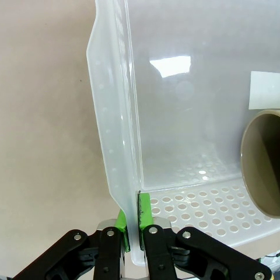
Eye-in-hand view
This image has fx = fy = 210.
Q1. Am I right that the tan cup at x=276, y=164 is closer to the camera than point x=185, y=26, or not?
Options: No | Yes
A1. No

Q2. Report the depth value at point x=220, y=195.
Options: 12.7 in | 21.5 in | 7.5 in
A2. 7.5 in

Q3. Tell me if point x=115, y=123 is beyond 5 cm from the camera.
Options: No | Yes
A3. Yes

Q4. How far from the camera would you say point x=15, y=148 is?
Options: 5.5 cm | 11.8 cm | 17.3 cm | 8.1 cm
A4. 17.3 cm

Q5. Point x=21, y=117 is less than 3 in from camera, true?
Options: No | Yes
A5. No

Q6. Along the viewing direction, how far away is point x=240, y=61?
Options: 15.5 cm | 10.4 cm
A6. 15.5 cm

